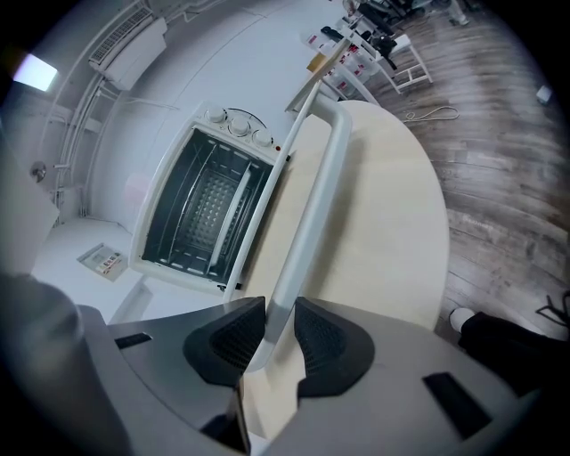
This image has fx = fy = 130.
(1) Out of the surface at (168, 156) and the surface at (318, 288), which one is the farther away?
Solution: the surface at (168, 156)
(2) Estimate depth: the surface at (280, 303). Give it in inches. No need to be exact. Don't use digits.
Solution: four inches
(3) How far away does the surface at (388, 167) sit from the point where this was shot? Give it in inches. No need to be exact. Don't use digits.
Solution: four inches
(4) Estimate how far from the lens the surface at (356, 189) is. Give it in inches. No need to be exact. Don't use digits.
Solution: five inches
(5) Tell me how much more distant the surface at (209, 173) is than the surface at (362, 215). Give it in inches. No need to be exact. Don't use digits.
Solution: fourteen inches
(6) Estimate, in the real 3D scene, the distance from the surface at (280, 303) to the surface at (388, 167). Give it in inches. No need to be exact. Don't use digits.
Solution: six inches
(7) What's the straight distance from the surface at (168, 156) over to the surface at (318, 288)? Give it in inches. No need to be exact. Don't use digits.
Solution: fourteen inches
